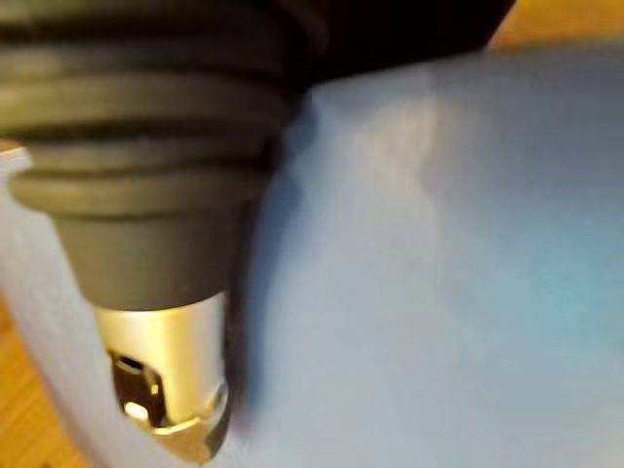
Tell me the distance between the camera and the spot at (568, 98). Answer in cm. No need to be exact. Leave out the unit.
8

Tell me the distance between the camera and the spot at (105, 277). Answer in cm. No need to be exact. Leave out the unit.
8

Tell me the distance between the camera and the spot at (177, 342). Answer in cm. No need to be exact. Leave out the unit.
9

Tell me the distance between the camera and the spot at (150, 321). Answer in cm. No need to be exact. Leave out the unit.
9

